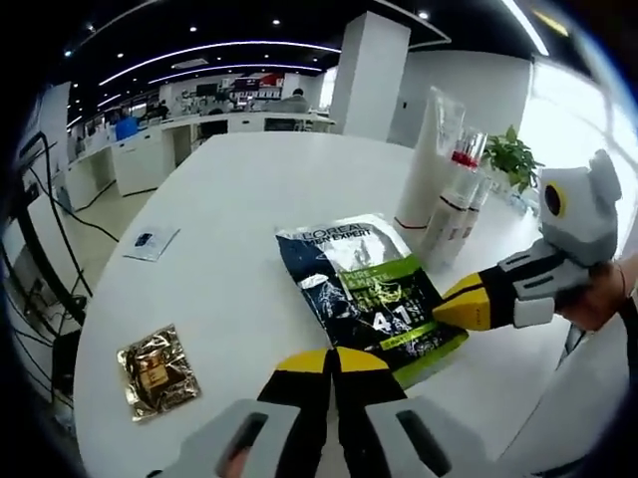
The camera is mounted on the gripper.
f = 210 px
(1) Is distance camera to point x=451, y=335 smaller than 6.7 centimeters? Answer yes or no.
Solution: No
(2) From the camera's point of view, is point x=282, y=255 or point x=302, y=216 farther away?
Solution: point x=302, y=216
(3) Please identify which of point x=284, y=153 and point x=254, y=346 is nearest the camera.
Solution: point x=254, y=346
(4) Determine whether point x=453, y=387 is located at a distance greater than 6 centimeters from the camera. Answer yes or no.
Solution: Yes
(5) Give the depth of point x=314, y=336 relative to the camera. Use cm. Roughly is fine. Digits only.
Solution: 14
